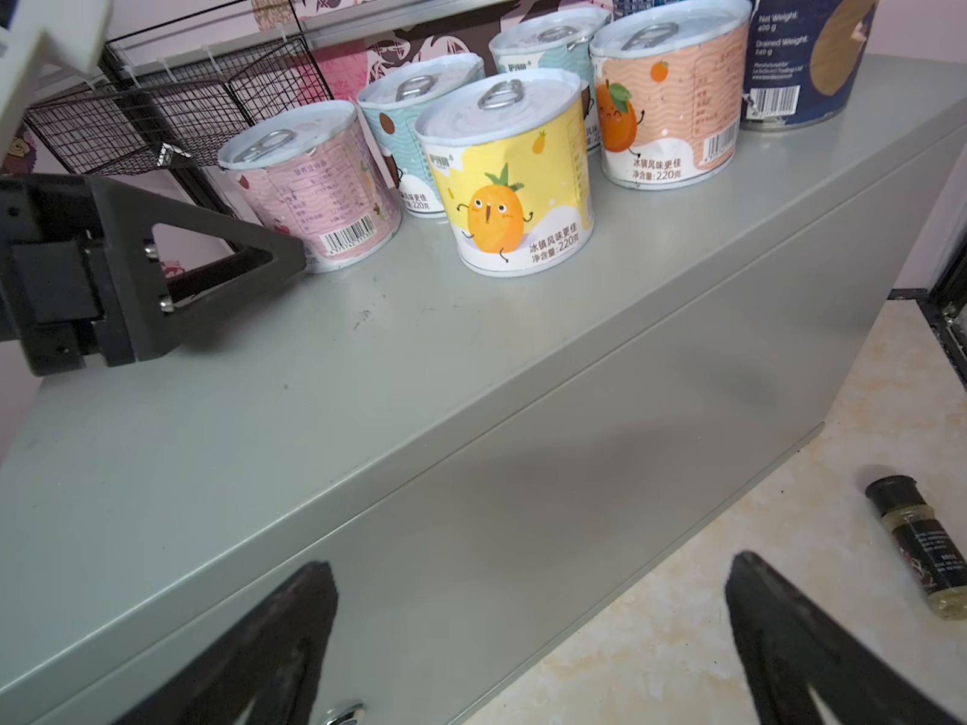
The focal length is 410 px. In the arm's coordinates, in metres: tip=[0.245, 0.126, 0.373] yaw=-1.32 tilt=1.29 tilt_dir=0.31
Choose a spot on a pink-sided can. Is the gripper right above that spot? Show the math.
Pink-sided can: pixel (301, 164)
Going straight down, the gripper lands at: (537, 597)
Offset right in the picture ≈ -0.100 m
Offset up in the picture ≈ 0.168 m
Picture right, in the arm's axes = (cos(yaw), sin(yaw)) = (cos(-1.32), sin(-1.32)) = (0.248, -0.969)
Picture up, in the arm's axes = (-sin(yaw), cos(yaw)) = (0.969, 0.248)
Move = offset right × picture right + offset up × picture up = -0.100 × (0.248, -0.969) + 0.168 × (0.969, 0.248) = (0.138, 0.139) m
New position = tip + move = (0.245, 0.126) + (0.138, 0.139) = (0.383, 0.265) m
Length of the move = √(0.138² + 0.139²) = 0.196 m
Lined up (within 0.02 m)? 0.196 ≥ 0.02, so no
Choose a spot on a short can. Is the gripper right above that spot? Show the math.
Short can: pixel (809, 36)
Going straight down, the gripper lands at: (537, 597)
Offset right in the picture ≈ 0.153 m
Offset up in the picture ≈ 0.206 m
Picture right, in the arm's axes = (cos(yaw), sin(yaw)) = (cos(-1.32), sin(-1.32)) = (0.248, -0.969)
Picture up, in the arm's axes = (-sin(yaw), cos(yaw)) = (0.969, 0.248)
Move = offset right × picture right + offset up × picture up = 0.153 × (0.248, -0.969) + 0.206 × (0.969, 0.248) = (0.238, -0.097) m
New position = tip + move = (0.245, 0.126) + (0.238, -0.097) = (0.483, 0.029) m
Length of the move = √(0.238² + (-0.097)²) = 0.257 m
Lined up (within 0.02 m)? 0.257 ≥ 0.02, so no
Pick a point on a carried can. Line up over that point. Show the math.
Carried can: pixel (394, 99)
Going straight down, the gripper lands at: (537, 597)
Offset right in the picture ≈ -0.058 m
Offset up in the picture ≈ 0.211 m
Picture right, in the arm's axes = (cos(yaw), sin(yaw)) = (cos(-1.32), sin(-1.32)) = (0.248, -0.969)
Picture up, in the arm's axes = (-sin(yaw), cos(yaw)) = (0.969, 0.248)
Move = offset right × picture right + offset up × picture up = -0.058 × (0.248, -0.969) + 0.211 × (0.969, 0.248) = (0.190, 0.109) m
New position = tip + move = (0.245, 0.126) + (0.190, 0.109) = (0.435, 0.235) m
Length of the move = √(0.190² + 0.109²) = 0.219 m
Already lined up (within 0.02 m)? 0.219 ≥ 0.02, so no
